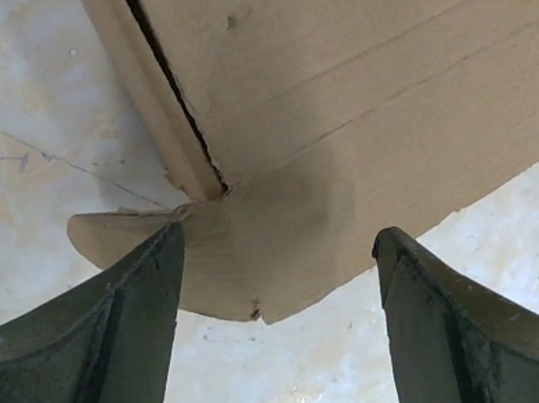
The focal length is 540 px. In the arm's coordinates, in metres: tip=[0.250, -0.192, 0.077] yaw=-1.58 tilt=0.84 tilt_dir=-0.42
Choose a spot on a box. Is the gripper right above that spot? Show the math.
Box: at (387, 20)
Where the gripper would land: (286, 241)
Offset right in the picture ≈ 0.025 m
Offset up in the picture ≈ 0.059 m
Picture right, in the arm's axes = (cos(yaw), sin(yaw)) = (cos(-1.58), sin(-1.58)) = (-0.009, -1.000)
Picture up, in the arm's axes = (-sin(yaw), cos(yaw)) = (1.000, -0.009)
Move = offset right × picture right + offset up × picture up = 0.025 × (-0.009, -1.000) + 0.059 × (1.000, -0.009) = (0.059, -0.026) m
Goal = tip + move = (0.250, -0.192) + (0.059, -0.026) = (0.309, -0.218) m
Distance to move = √(0.059² + (-0.026)²) = 0.064 m
Lined up (within 0.02 m)? 0.064 ≥ 0.02, so no
